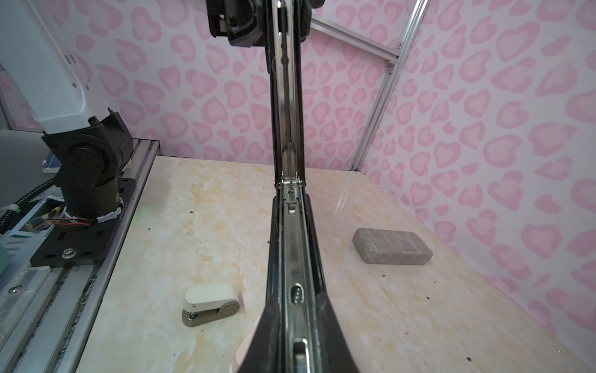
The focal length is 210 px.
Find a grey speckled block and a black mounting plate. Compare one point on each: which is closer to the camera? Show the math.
Grey speckled block: at (383, 246), depth ≈ 41.8 cm
Black mounting plate: at (90, 240), depth ≈ 29.4 cm
Depths: 29.4 < 41.8
Closer to the camera: black mounting plate
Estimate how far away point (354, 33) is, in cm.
62.4
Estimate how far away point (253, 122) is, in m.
0.683
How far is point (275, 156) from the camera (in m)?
0.127
